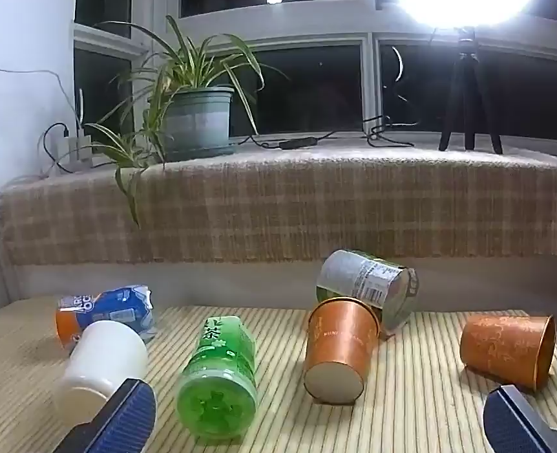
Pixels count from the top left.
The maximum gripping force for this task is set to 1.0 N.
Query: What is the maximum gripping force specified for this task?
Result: The maximum gripping force is 1.0 N.
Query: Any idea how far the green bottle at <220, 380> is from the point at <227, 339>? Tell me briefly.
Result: Approximately 2.5 inches.
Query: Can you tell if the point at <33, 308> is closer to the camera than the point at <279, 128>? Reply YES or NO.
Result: YES
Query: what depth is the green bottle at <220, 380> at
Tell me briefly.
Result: Estimated at 11.1 inches.
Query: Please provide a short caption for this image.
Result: Assorted bottles and cups lie on a striped mat in front of a window ledge.
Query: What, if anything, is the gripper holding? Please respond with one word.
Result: Nothing
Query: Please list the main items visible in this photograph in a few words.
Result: Bottles, orange cups, potted plant, lamp on tripod
